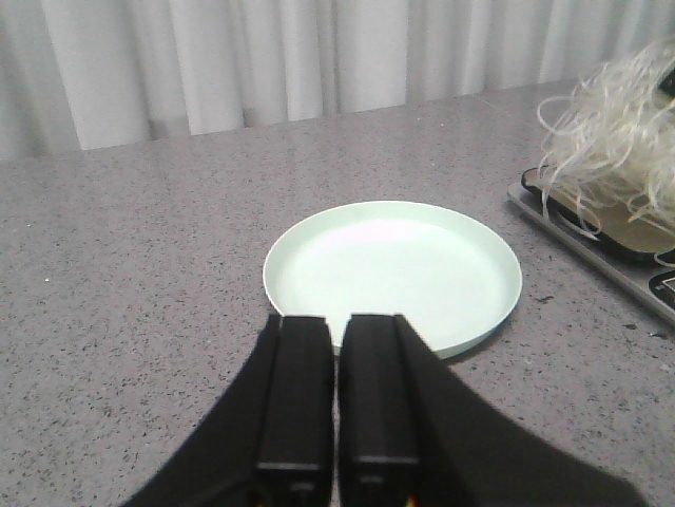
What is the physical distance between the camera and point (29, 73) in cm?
62.1

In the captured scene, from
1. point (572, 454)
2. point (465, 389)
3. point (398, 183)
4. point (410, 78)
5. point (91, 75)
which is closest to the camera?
point (465, 389)

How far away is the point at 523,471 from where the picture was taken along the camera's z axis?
0.064 meters

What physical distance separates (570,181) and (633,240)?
0.216 feet

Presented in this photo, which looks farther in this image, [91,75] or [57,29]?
[91,75]

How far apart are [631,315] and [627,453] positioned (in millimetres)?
114

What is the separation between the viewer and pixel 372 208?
44.9 centimetres

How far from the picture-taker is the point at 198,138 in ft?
2.157

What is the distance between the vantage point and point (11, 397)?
1.017ft

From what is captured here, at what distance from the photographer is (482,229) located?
0.407m

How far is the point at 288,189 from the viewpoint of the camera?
52.6cm

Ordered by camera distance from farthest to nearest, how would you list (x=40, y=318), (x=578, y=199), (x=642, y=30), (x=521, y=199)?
(x=642, y=30) > (x=521, y=199) > (x=578, y=199) > (x=40, y=318)

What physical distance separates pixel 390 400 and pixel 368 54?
66.1 centimetres

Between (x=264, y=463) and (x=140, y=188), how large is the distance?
1.699 ft

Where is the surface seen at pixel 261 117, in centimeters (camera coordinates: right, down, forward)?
(-10.7, -15.5, 71.4)

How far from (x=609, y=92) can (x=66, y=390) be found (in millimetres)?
409

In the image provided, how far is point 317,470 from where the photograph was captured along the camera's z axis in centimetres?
7.1

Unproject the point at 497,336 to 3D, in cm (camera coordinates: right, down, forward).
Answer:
(10.2, 6.8, 33.4)

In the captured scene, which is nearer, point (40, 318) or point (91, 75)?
point (40, 318)

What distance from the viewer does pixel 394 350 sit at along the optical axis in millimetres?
100

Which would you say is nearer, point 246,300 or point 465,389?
point 465,389

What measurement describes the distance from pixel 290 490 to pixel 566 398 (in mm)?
265

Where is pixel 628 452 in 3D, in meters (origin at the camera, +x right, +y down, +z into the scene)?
(0.145, 0.111, 0.261)
